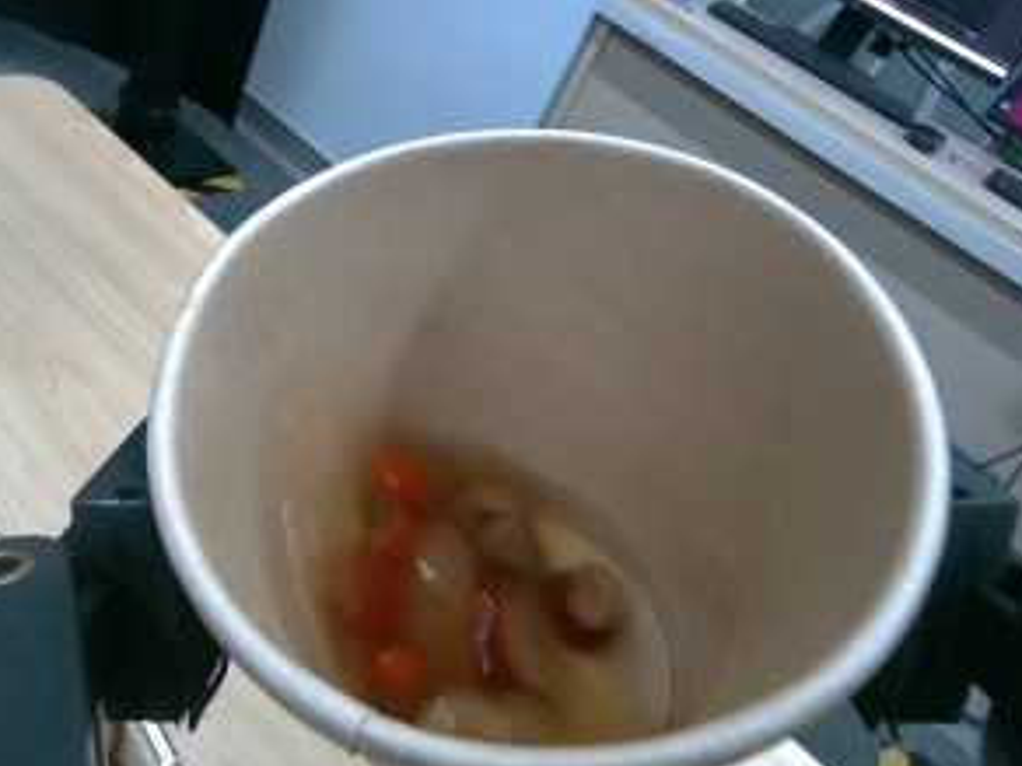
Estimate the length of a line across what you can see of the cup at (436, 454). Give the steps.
Actual size ≈ 7.1 cm
Edge pixels: (152, 454), (946, 454)
Size in pixels = 946 - 152 = 794 px
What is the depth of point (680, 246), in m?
0.10
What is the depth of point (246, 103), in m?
1.91
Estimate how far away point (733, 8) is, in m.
1.47
